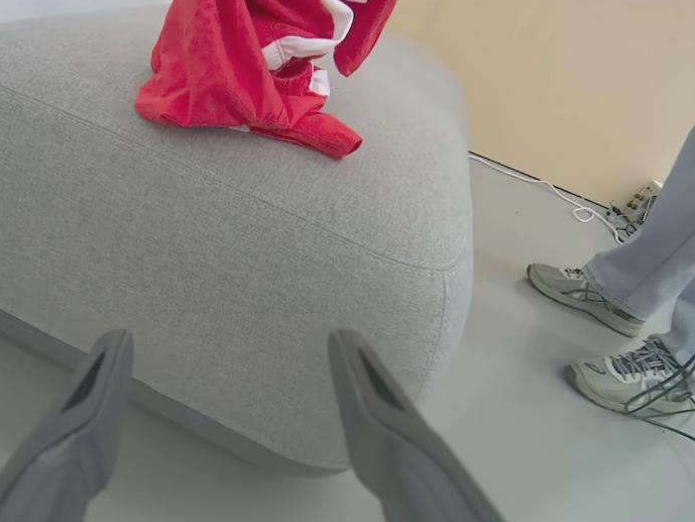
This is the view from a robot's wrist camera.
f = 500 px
- In this picture, how far from the camera is the surface at column 518, row 157? Tell me briefly.
- Roughly 70.9 inches.
- the surface at column 376, row 411 further than 5 inches from cam
(yes/no)
- No.
- what depth is the surface at column 596, row 73 at
Tell me briefly.
- The camera is 65.2 inches from the surface at column 596, row 73.
- Looking at this photo, what's the depth of the surface at column 264, row 280? Tell me briefly.
- The depth is 14.2 inches.
- Guess how far the surface at column 95, row 18 is from the lens. Tell me briefly.
- Depth: 18.6 inches.
- Does the surface at column 518, row 243 appear closer to the camera than the surface at column 431, row 302 in this picture? (yes/no)
- No.
